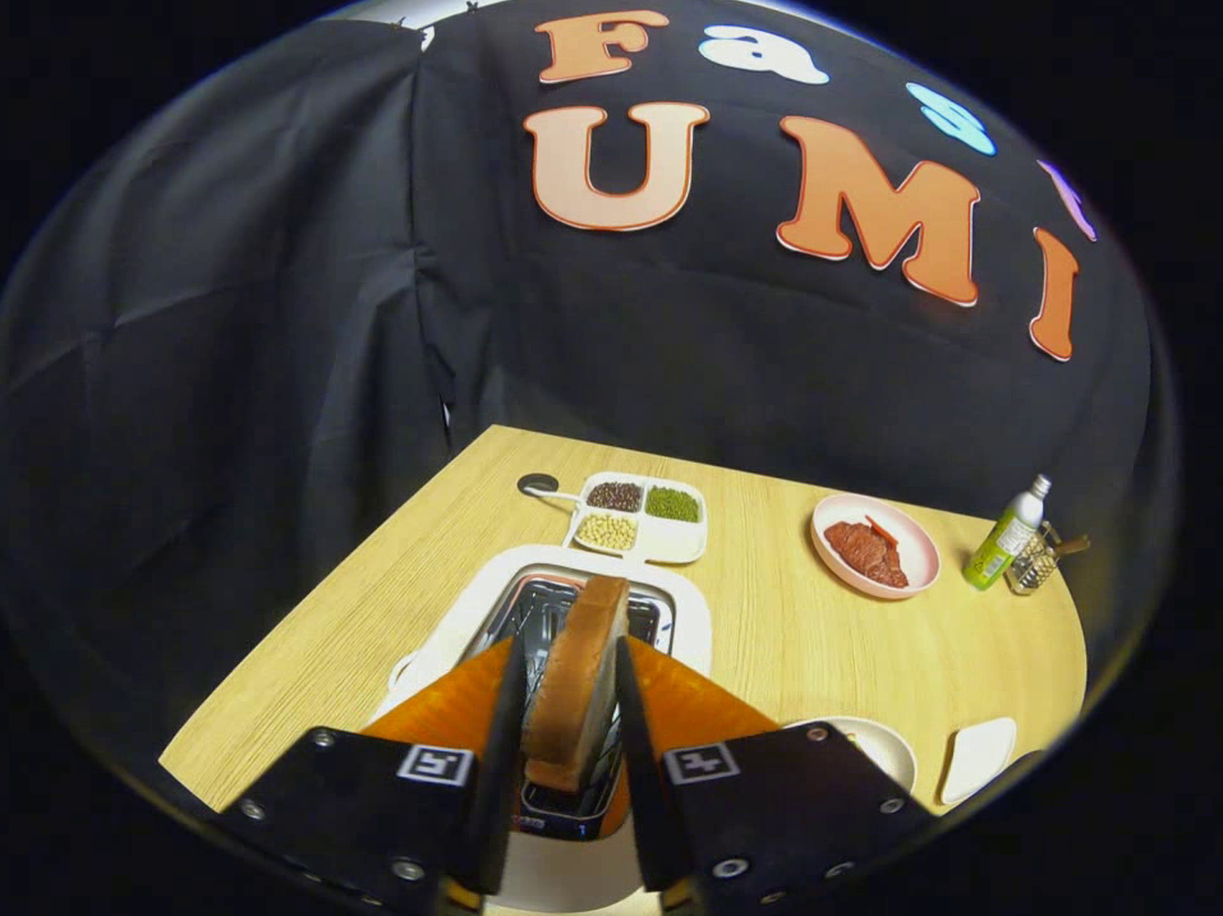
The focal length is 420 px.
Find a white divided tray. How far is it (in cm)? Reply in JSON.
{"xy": [671, 541], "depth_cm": 44.8}
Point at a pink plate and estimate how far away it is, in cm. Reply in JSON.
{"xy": [847, 509], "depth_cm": 49.9}
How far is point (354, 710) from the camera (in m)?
0.247
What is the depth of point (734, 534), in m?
0.486
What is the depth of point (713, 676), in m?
0.309
